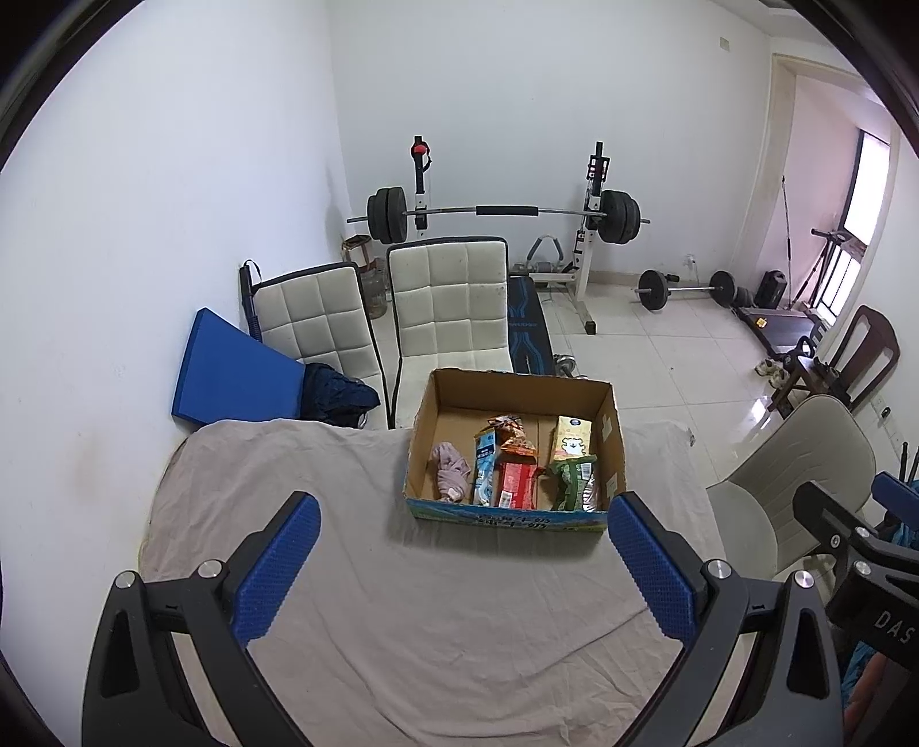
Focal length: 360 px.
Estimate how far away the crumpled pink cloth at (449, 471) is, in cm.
63.8
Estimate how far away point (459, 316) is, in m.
1.24
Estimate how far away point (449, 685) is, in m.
0.38
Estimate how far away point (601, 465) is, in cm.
61.7
